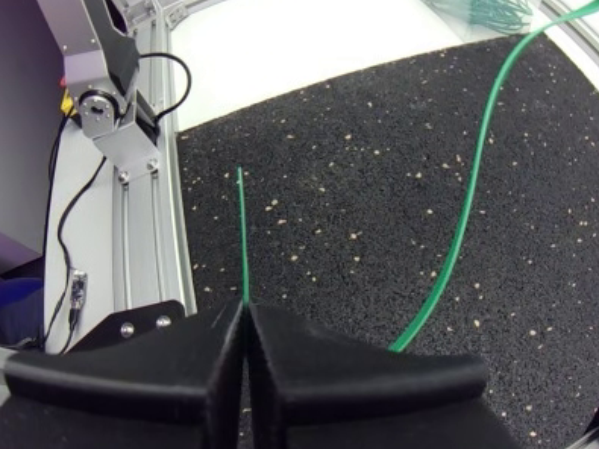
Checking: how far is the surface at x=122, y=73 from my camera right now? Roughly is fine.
26 centimetres

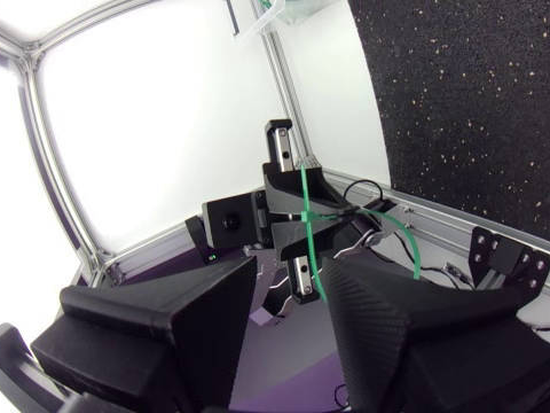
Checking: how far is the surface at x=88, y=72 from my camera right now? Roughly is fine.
53 centimetres

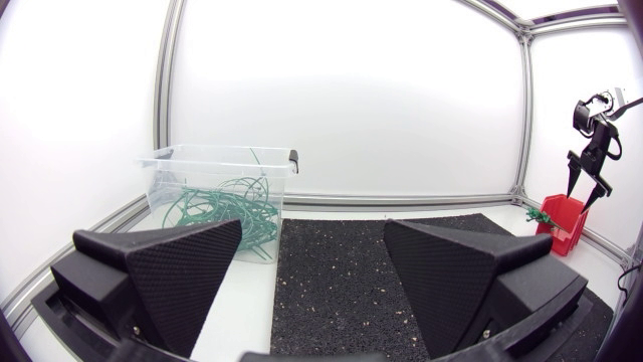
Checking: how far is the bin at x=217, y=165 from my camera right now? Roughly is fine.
30 centimetres

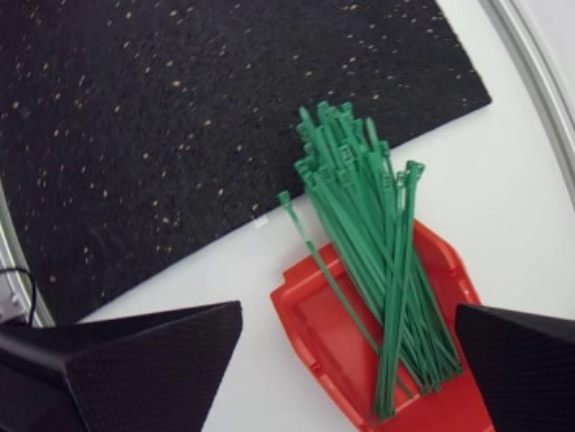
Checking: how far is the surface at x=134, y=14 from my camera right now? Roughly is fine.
34 centimetres

